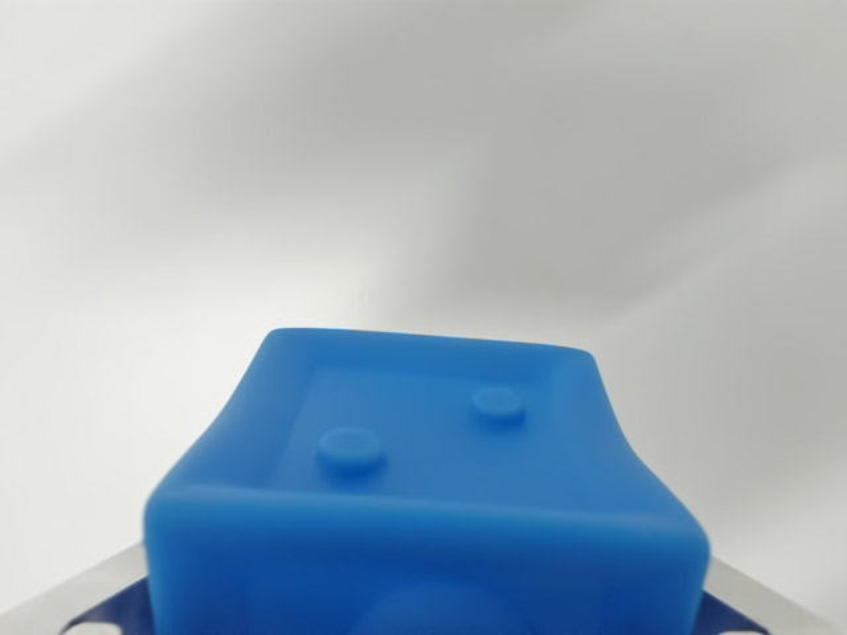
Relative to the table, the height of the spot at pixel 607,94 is 0.0 inches.
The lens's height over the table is 7.5 inches.
